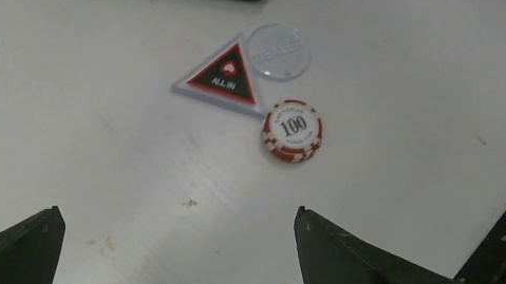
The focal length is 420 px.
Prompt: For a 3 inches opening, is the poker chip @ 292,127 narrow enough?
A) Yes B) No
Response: A

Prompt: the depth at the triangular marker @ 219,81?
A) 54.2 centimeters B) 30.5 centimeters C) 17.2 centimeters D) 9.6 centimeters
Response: B

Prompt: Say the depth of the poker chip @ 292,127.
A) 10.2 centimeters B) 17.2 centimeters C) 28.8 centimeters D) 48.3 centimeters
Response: C

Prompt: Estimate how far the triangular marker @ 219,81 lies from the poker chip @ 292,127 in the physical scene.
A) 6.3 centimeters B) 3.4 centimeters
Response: A

